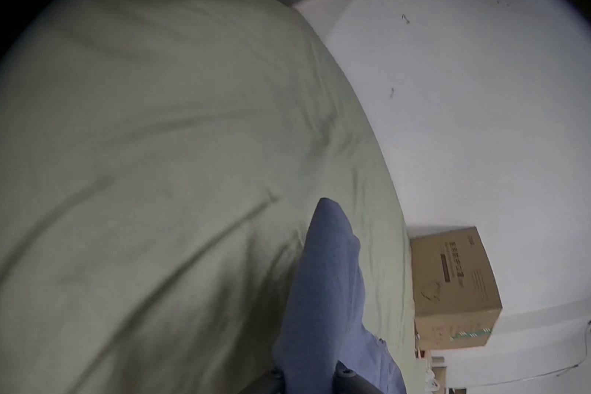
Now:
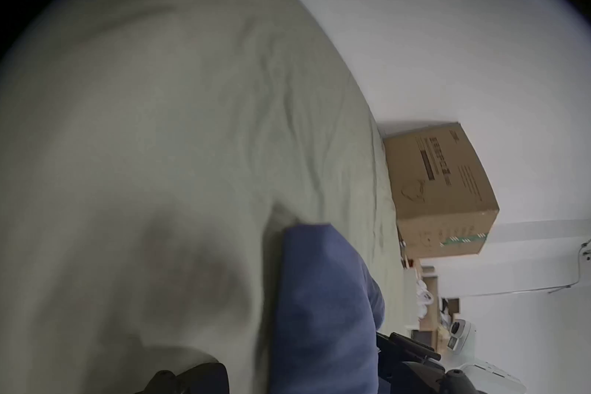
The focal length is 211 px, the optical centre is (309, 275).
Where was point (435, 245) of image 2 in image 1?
[445, 339]
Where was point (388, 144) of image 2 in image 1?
[414, 247]
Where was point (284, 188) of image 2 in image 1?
[368, 312]
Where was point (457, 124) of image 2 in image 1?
[474, 228]
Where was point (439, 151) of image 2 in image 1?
[456, 255]
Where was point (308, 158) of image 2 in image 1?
[376, 290]
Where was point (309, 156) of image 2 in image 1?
[376, 288]
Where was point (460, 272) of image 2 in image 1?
[469, 363]
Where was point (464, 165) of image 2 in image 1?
[476, 268]
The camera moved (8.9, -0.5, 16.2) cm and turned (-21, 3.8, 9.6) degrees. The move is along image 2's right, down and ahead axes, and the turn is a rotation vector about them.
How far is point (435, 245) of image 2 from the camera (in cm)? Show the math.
In image 1: (445, 339)
Lens distortion: too large to triangulate
Depth ≈ 103.5 cm
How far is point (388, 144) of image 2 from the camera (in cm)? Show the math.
In image 1: (414, 247)
Lens distortion: too large to triangulate
Depth ≈ 99.3 cm
